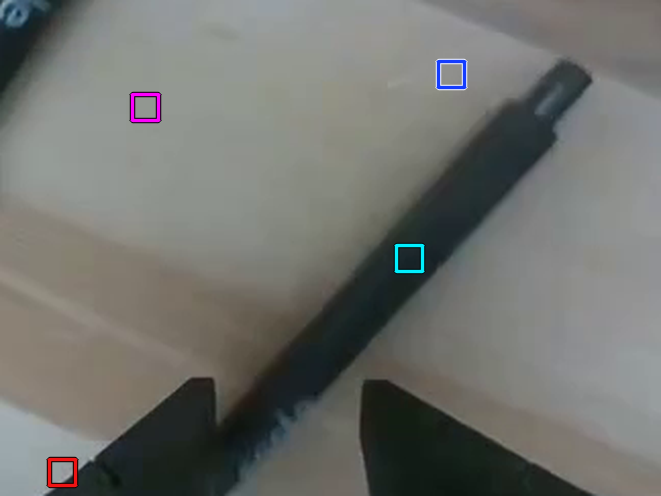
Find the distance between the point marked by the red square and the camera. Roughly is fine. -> 12 centimeters.
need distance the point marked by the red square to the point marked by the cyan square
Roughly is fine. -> 8 centimeters.
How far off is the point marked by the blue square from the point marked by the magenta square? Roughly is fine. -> 5 centimeters.
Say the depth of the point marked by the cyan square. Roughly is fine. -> 11 centimeters.
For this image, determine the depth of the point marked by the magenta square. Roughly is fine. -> 11 centimeters.
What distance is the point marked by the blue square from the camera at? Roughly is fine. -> 11 centimeters.
